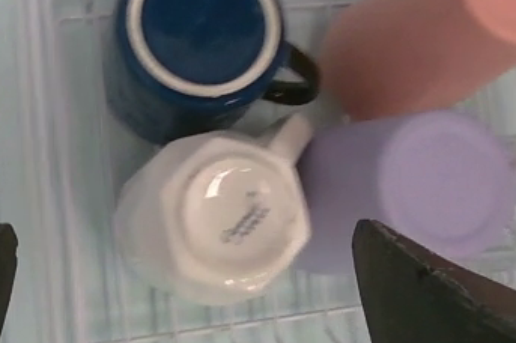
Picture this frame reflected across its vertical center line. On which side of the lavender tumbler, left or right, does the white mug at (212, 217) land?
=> right
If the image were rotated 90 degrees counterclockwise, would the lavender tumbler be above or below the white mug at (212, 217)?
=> above
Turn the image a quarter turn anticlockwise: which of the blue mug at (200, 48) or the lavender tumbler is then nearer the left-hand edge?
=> the blue mug
